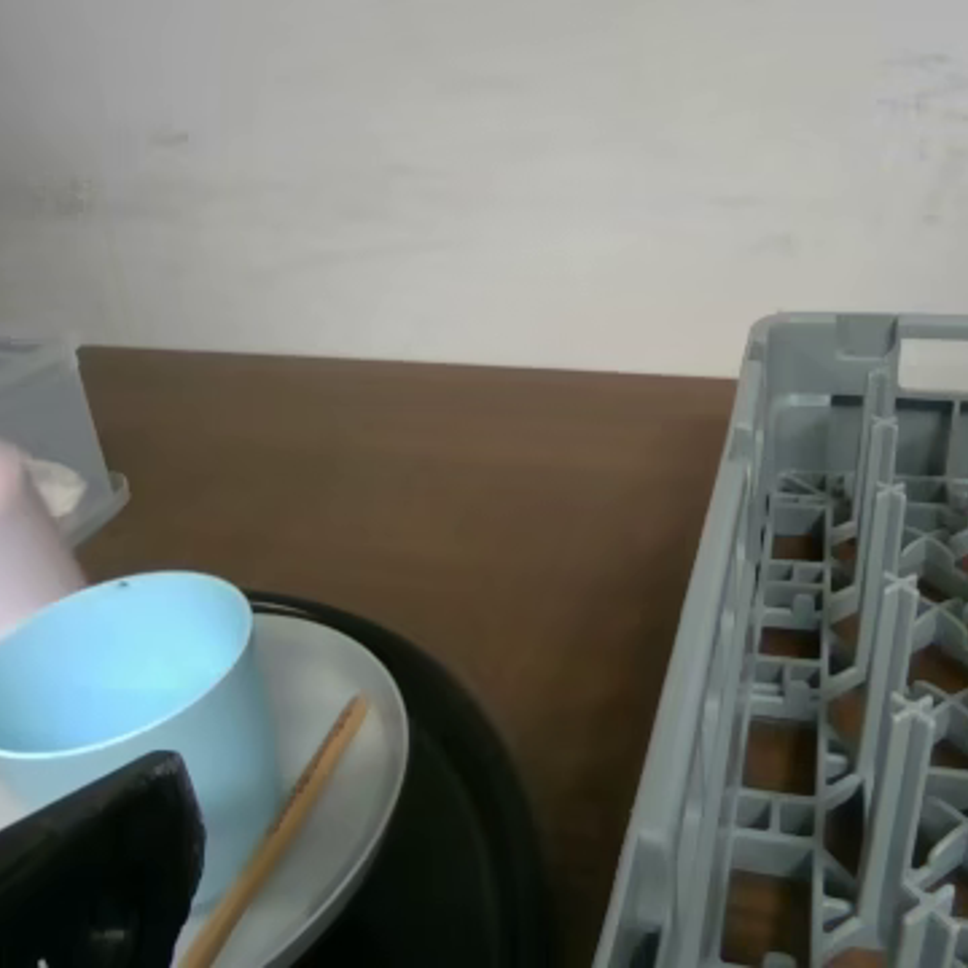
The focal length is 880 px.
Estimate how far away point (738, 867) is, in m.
0.274
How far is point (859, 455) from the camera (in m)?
0.424
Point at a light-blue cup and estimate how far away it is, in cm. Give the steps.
Position in the image: (119, 681)
Endpoints: (20, 630), (281, 785)
Span in pixels = √((281 − 20)² + (785 − 630)²) = 304 px
Real span ≈ 9.3 cm
Distance from the camera = focal length × real span ÷ span in pixels = 880 × 9.3 ÷ 304 = 26.9 cm
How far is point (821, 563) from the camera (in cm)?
40.1
